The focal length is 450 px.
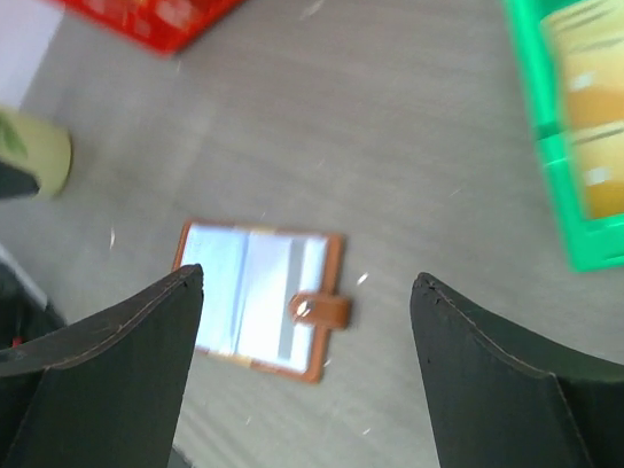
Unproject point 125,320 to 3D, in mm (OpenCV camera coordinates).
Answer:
(-40, 19, 97)

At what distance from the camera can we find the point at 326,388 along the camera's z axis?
0.992 feet

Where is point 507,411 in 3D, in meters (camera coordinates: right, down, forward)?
(0.034, 0.031, 0.077)

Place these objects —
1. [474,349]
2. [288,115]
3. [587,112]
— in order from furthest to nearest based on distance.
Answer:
[288,115]
[587,112]
[474,349]

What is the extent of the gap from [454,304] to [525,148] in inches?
7.78

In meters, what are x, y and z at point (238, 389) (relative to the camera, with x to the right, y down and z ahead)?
(-0.055, 0.116, 0.338)

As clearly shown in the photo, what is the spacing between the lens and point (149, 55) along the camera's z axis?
484mm

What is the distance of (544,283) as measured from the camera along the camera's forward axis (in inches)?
9.83

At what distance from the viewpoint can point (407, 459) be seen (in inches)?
10.52

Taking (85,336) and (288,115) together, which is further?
(288,115)

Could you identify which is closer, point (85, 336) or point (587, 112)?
point (85, 336)

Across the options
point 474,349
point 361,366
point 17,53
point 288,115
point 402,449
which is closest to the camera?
point 474,349

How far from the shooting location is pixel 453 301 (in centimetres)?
11.3

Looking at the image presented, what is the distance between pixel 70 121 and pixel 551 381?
0.597 m

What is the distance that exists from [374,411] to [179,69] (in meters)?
0.370

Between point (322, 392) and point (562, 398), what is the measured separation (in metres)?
0.258

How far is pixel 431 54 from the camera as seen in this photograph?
31.4 centimetres

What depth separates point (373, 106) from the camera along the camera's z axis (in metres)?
0.330

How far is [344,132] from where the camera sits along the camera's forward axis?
0.337 metres

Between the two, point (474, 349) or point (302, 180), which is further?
point (302, 180)

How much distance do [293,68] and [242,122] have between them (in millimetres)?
64

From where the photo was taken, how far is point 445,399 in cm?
11.2

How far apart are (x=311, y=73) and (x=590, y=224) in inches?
9.56
